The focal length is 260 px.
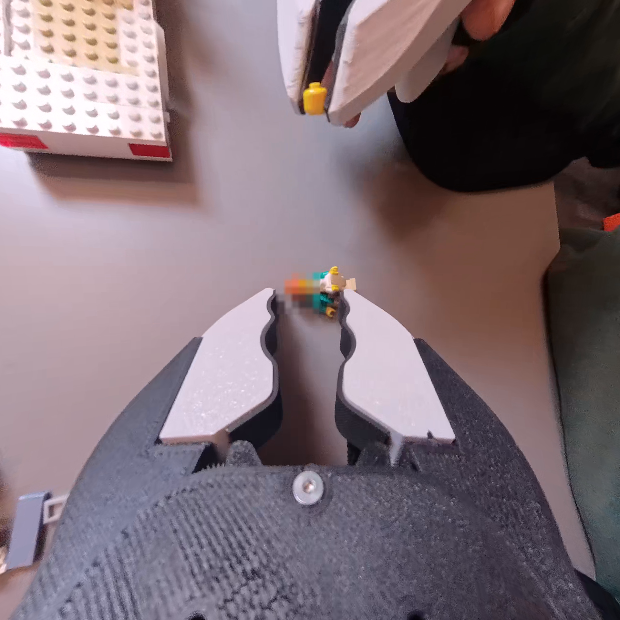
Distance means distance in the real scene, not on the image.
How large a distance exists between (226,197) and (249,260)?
0.04m

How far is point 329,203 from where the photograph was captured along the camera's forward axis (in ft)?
0.55

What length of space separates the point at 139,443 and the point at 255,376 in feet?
0.10

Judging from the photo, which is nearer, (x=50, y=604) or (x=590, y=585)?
(x=50, y=604)

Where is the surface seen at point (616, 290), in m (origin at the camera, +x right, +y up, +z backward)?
(0.210, 0.014, -0.178)

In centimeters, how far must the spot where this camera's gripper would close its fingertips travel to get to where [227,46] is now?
16.6

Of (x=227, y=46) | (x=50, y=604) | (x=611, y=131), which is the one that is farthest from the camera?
(x=611, y=131)

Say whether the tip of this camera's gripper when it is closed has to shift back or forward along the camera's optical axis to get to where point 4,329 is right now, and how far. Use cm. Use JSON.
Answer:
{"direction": "back", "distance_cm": 3.4}

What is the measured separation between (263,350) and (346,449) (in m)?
0.09

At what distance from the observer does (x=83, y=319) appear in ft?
0.39

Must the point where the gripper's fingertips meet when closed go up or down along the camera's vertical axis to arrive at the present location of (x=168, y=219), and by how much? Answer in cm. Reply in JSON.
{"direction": "up", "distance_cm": 3.9}

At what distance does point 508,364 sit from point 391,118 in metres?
0.20

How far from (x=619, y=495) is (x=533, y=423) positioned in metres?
0.05

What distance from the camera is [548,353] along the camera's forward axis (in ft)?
0.68

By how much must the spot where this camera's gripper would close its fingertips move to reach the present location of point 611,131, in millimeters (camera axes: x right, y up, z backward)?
(259, 145, -79)

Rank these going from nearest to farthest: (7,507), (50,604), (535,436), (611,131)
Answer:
(50,604)
(7,507)
(535,436)
(611,131)

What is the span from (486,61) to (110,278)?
28.9cm

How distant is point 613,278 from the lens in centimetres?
18.2

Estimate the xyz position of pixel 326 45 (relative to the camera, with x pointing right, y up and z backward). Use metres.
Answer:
(0.005, 0.084, -0.082)

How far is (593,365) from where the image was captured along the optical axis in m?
0.18

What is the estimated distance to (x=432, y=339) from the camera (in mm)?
176

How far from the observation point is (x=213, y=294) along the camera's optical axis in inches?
5.45

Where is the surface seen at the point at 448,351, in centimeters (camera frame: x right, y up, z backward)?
(9.5, -2.8, -17.8)

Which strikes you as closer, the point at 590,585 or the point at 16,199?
the point at 16,199

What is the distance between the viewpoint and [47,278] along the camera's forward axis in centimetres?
11.7

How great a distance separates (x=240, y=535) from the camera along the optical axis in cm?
4.4

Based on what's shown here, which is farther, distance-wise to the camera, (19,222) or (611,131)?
(611,131)
